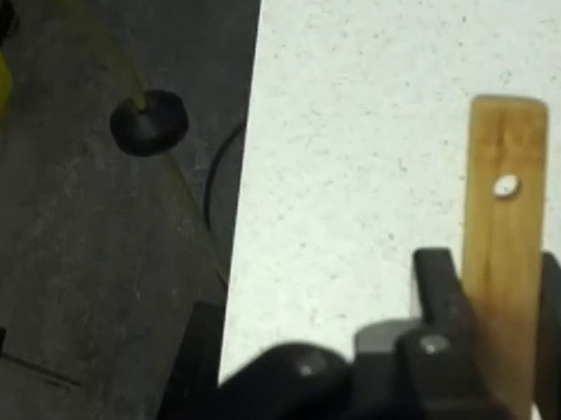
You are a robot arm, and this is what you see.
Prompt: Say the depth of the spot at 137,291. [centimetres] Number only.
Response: 128.9

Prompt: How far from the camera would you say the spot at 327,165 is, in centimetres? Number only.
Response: 38.6

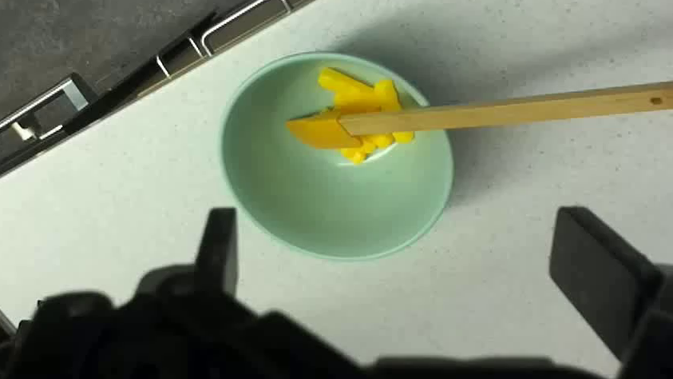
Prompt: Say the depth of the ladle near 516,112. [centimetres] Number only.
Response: 31.9

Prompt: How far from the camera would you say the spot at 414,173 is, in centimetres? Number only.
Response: 42.8

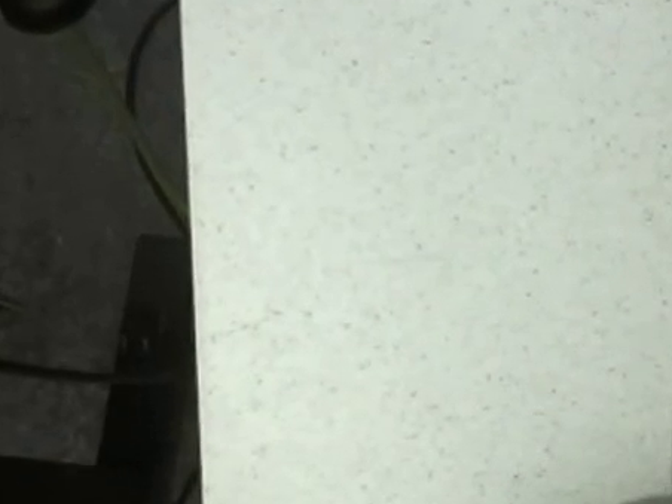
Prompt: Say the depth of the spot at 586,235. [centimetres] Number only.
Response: 42.8

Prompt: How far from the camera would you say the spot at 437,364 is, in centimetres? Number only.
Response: 42.4

